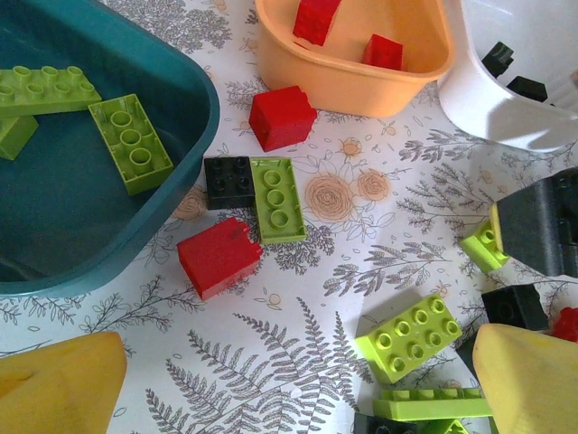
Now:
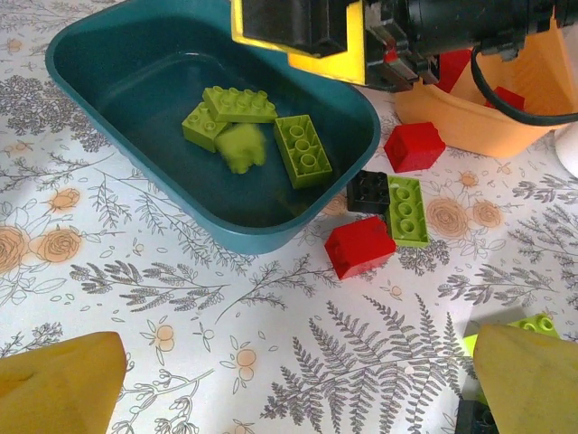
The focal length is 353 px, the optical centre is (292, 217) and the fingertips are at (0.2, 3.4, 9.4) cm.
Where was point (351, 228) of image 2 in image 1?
[201, 239]
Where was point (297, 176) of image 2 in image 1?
[126, 181]
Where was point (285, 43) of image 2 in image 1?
out of view
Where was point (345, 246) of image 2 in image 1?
[193, 266]
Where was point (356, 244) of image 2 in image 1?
[207, 261]
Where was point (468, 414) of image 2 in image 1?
[362, 432]
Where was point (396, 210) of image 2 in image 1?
[265, 200]
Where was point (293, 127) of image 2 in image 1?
[115, 113]
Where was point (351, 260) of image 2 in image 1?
[204, 282]
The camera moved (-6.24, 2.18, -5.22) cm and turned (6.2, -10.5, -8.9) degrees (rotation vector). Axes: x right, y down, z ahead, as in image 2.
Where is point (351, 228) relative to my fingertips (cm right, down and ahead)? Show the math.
Match in image 1: (201, 239)
Lens distortion: small
Without the rotation = (201, 239) rotated by (-6.2, 10.5, 8.9) degrees = (262, 267)
Shift in x = 262 − 351 = -89 px
Pixels from centre = 262 − 292 = -30 px
Depth = (focal length × move right − pixels from centre × move ahead) / shift = (353 × (-6.24) − (-30) × (-5.22)) / (-89) = (-2202.72 − 156.6) / (-89) = -2359.32 / (-89) = 26.5 cm
Right of the camera = (x − centre x) × depth / focal length = (351 − 292) × 26.5 / 353 = 4.4 cm
Down from the camera = (y − centre y) × depth / focal length = (228 − 217) × 26.5 / 353 = 0.8 cm
Offset = (right, down, depth) − fingertips = (4.4, 0.8, 26.5) − (0.2, 3.4, 9.4) = (4.2, -2.6, 17.1) cm
Between the fingers? no
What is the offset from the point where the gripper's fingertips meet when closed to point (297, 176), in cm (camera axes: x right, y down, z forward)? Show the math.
Match in image 1: (126, 181)
Lens distortion: small
Without the rotation = (126, 181) rotated by (-6.2, 10.5, 8.9) degrees = (204, 202)
Shift in x = 204 − 297 = -93 px
Pixels from centre = 204 − 292 = -88 px
Depth = (focal length × move right − pixels from centre × move ahead) / shift = (353 × (-6.24) − (-88) × (-5.22)) / (-93) = (-2202.72 − 459.36) / (-93) = -2662.08 / (-93) = 28.6 cm
Right of the camera = (x − centre x) × depth / focal length = (297 − 292) × 28.6 / 353 = 0.4 cm
Down from the camera = (y − centre y) × depth / focal length = (176 − 217) × 28.6 / 353 = -3.3 cm
Offset = (right, down, depth) − fingertips = (0.4, -3.3, 28.6) − (0.2, 3.4, 9.4) = (0.2, -6.7, 19.2) cm
Between the fingers? no
